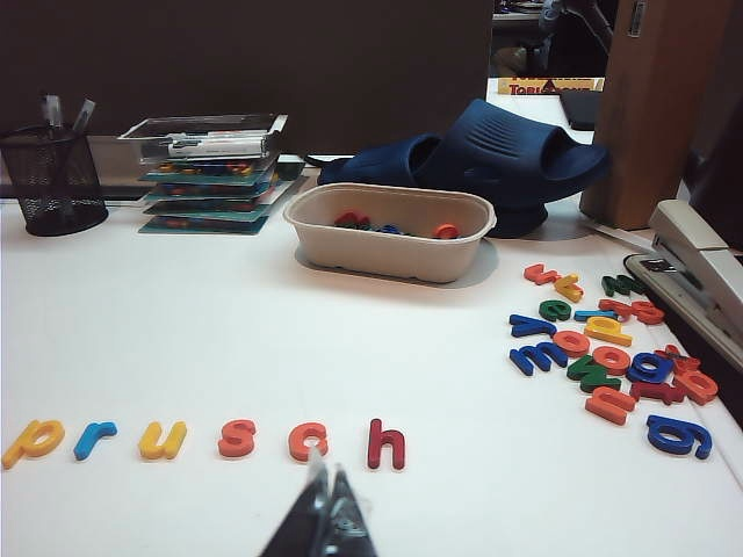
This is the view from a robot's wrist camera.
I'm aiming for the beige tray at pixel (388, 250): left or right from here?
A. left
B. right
B

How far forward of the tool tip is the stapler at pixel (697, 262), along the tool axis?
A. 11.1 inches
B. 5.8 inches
A

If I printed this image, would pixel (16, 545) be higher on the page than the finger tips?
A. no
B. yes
A

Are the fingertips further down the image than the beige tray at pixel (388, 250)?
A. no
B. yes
B

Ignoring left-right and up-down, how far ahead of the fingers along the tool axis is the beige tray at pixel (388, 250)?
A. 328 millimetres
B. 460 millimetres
A

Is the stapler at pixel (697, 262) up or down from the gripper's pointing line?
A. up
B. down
B

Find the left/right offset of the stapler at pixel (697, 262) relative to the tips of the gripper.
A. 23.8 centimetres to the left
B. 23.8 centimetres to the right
B

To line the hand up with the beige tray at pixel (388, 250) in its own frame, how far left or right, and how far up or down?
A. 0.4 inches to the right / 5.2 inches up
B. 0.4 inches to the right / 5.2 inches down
B

